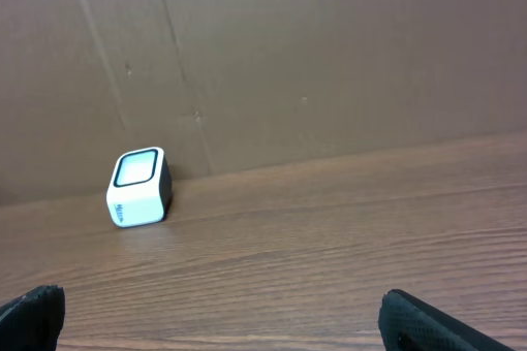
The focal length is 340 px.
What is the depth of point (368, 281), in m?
0.329
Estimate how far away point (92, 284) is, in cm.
43.0
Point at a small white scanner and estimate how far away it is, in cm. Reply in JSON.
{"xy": [140, 184], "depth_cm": 53.0}
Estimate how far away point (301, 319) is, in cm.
30.7
